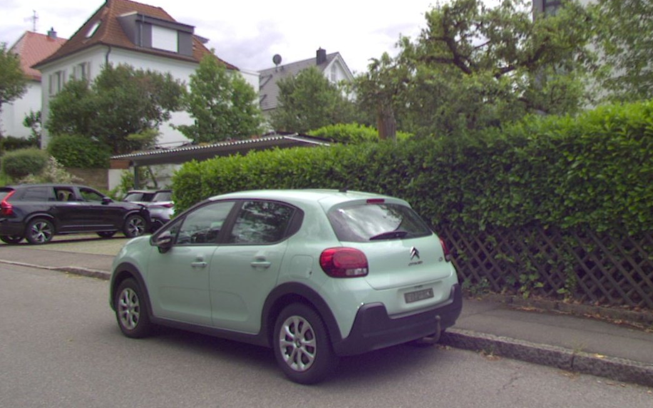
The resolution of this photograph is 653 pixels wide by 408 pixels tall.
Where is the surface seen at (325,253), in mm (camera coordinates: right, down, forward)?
(9, 362, 4751)

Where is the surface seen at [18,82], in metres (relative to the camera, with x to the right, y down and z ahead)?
(-19.16, -7.44, 41.24)

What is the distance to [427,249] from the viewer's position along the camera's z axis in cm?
515

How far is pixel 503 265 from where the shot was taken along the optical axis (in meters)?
7.32

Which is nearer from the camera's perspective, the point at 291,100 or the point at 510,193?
the point at 510,193

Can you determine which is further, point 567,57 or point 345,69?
point 345,69

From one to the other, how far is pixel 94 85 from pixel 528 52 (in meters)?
28.3

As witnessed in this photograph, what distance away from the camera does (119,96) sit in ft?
99.3

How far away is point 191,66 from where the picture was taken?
131ft

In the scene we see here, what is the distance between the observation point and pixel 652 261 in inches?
238

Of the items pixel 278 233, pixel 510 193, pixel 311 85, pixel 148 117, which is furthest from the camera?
pixel 311 85

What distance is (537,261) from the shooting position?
6955mm

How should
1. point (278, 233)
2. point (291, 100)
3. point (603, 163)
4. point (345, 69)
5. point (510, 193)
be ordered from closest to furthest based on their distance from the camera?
point (278, 233)
point (603, 163)
point (510, 193)
point (291, 100)
point (345, 69)

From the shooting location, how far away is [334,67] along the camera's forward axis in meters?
57.0

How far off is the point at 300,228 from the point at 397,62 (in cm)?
476

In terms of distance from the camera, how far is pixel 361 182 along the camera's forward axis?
9.06 m

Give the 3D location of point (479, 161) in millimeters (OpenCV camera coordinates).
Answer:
(1928, -521, 7636)

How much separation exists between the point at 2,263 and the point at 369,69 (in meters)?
9.92

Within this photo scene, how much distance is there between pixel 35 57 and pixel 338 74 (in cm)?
2428

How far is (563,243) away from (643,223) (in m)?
0.91

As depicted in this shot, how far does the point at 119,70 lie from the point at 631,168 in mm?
29613

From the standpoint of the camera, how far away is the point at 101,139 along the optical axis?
3007cm

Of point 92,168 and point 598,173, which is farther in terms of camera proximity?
point 92,168
